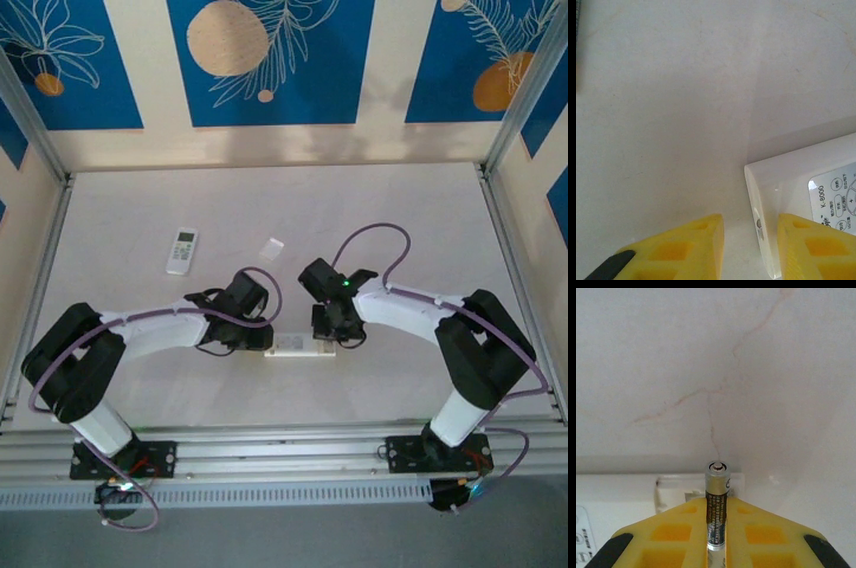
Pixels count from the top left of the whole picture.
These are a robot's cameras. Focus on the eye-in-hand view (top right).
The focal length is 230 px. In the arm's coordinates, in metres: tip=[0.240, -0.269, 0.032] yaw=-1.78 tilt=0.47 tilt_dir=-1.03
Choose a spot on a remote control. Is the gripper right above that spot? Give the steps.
Remote control: pixel (852, 189)
Where the gripper would land: (739, 210)
Gap right in the picture ~ 0.048 m
Gap up in the picture ~ 0.010 m
Picture right, in the arm's axes = (cos(yaw), sin(yaw)) = (cos(-1.78), sin(-1.78)) = (-0.208, -0.978)
Picture up, in the arm's axes = (-sin(yaw), cos(yaw)) = (0.978, -0.208)
Move = gap right * picture right + gap up * picture up = 0.048 * (-0.208, -0.978) + 0.010 * (0.978, -0.208) = (0.000, -0.049) m
Goal = tip + move = (0.240, -0.269) + (0.000, -0.049) = (0.240, -0.318) m
Distance to move = sqrt(0.000**2 + (-0.049)**2) = 0.049 m
Lined up (within 0.02 m)? 0.049 >= 0.02, so no
